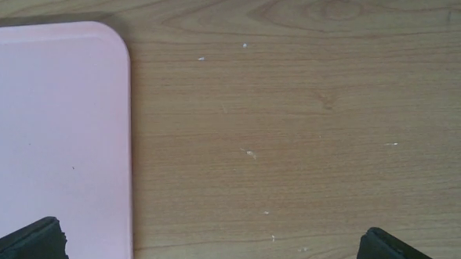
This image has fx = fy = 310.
Projected onto the approach axis, the distance from the fingertips to the tray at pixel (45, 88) comes to 17.2 cm.
